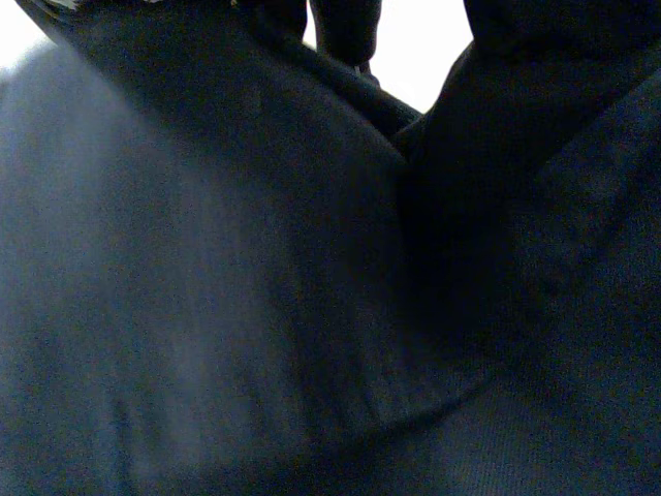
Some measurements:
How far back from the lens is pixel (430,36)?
Approx. 48.2 cm.

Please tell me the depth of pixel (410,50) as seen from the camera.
Approx. 48.3 cm.

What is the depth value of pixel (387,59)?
Approx. 48.1 cm.

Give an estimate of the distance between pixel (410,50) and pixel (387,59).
Approx. 3.0 cm.

